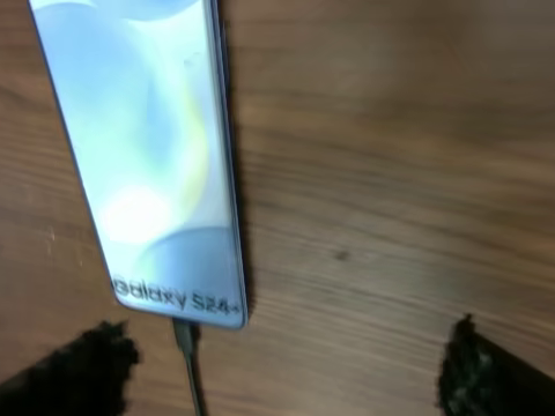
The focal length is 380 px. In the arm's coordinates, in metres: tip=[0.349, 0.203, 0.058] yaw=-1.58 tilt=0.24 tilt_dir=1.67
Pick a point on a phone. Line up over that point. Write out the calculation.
Phone: at (134, 51)
Where the gripper would land: (331, 218)
Error right in the image: about -0.076 m
Error up in the image: about 0.064 m
Image right, in the arm's axes = (cos(yaw), sin(yaw)) = (cos(-1.58), sin(-1.58)) = (-0.009, -1.000)
Image up, in the arm's axes = (-sin(yaw), cos(yaw)) = (1.000, -0.009)
Move = error right * image right + error up * image up = -0.076 * (-0.009, -1.000) + 0.064 * (1.000, -0.009) = (0.065, 0.075) m
Goal = tip + move = (0.349, 0.203) + (0.065, 0.075) = (0.414, 0.278) m
Length of the move = sqrt(0.065^2 + 0.075^2) = 0.099 m
Lined up before the move (within 0.02 m)? 0.099 >= 0.02, so no
